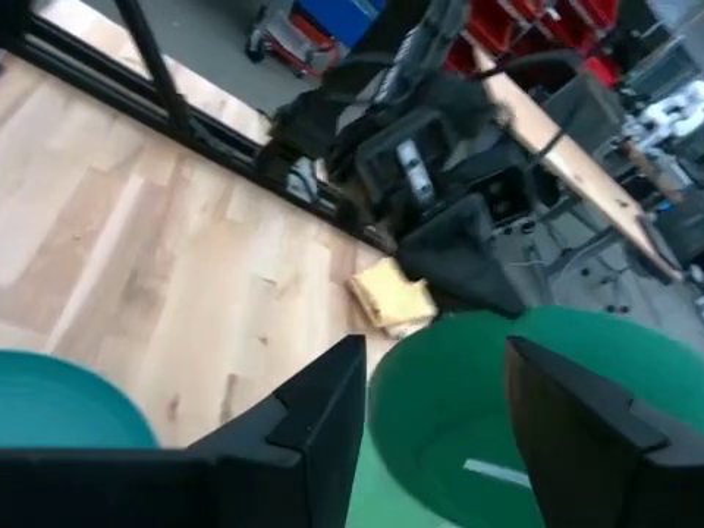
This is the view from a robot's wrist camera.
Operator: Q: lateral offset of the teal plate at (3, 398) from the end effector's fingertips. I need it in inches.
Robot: 13.0 left
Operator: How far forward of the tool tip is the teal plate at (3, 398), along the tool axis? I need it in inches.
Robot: 8.9
